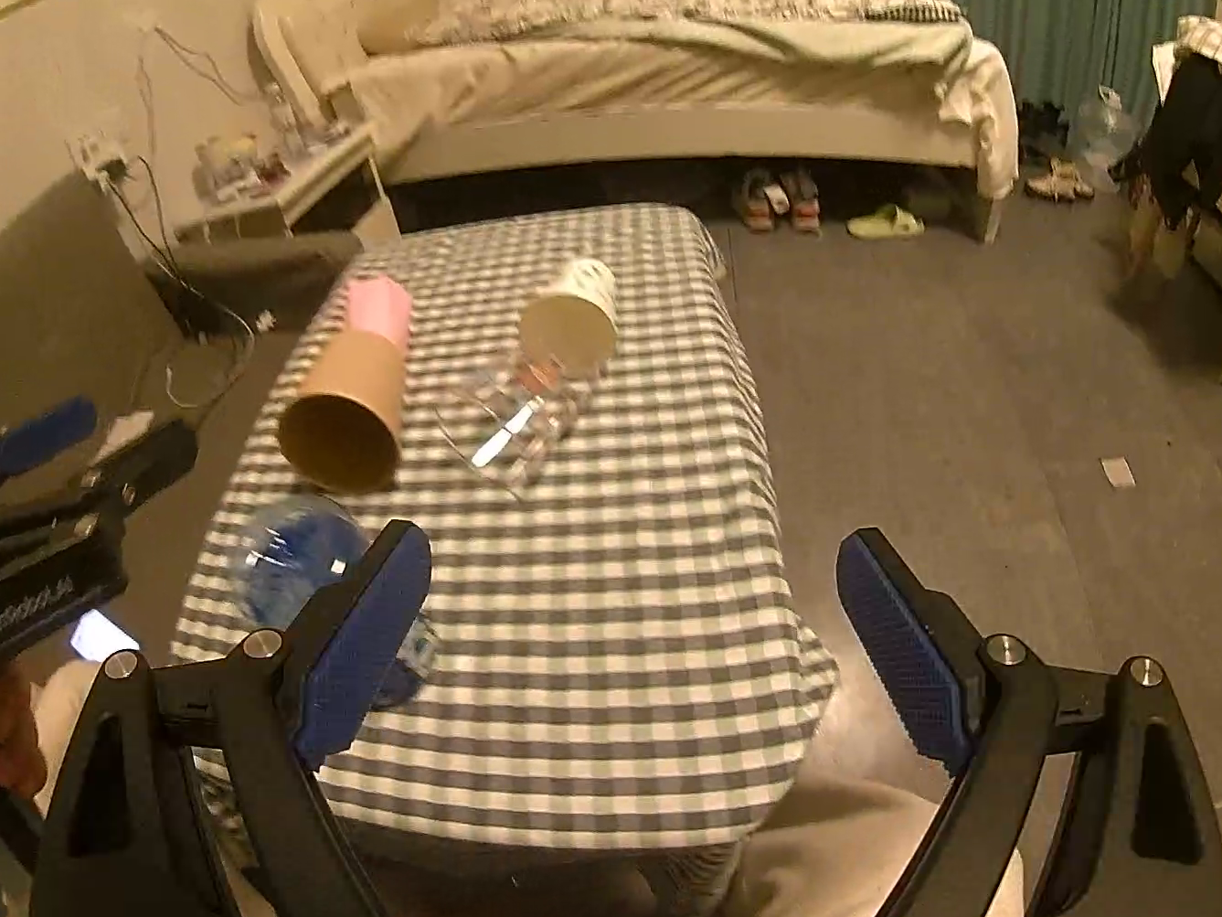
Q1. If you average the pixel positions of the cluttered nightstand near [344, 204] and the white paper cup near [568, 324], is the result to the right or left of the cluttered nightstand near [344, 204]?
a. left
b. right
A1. b. right

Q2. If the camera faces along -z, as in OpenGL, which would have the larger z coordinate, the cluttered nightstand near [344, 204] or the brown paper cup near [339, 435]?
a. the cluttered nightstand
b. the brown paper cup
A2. b. the brown paper cup

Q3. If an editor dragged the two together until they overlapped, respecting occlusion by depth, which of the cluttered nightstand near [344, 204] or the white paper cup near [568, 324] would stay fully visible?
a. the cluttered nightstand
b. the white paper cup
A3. b. the white paper cup

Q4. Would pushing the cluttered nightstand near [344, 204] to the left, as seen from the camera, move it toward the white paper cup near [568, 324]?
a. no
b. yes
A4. a. no

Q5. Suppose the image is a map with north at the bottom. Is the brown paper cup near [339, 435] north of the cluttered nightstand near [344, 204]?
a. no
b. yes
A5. b. yes

